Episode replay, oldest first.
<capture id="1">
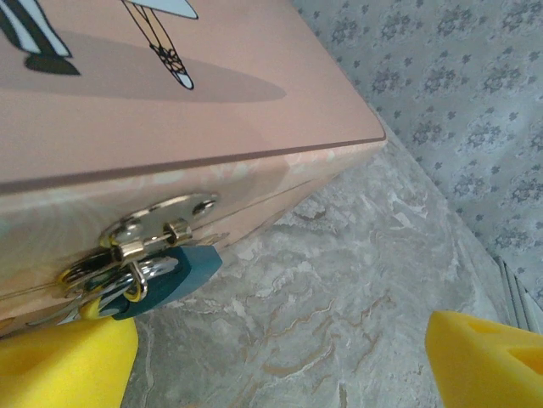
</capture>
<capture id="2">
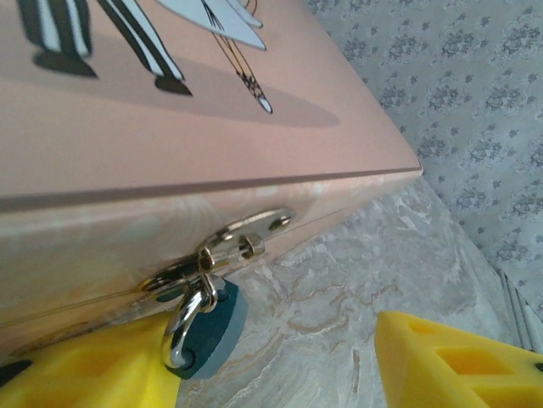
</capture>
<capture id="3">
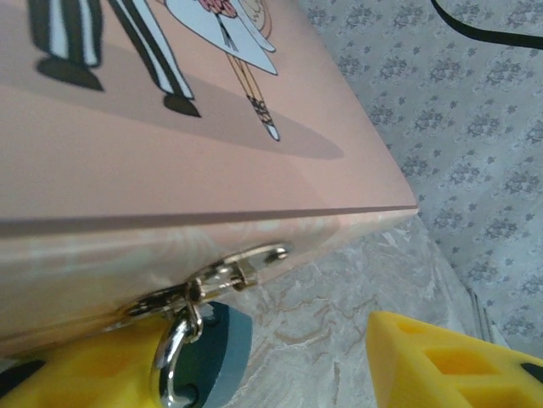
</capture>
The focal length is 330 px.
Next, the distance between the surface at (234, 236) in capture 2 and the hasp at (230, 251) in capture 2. 0.6 cm.
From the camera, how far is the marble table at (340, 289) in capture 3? 23.7 cm.
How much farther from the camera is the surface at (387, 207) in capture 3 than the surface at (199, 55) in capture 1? 2.8 cm.
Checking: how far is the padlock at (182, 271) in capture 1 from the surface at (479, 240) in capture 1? 64.9 cm.
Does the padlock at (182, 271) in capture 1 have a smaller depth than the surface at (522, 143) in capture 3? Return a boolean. True
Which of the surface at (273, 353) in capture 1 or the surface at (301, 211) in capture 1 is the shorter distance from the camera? The surface at (273, 353) in capture 1.
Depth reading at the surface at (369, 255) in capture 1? 26.1 cm.
